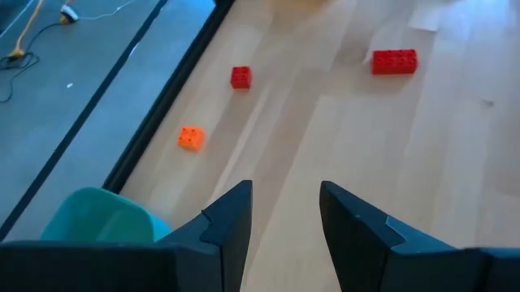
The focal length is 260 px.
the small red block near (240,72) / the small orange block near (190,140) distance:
6 in
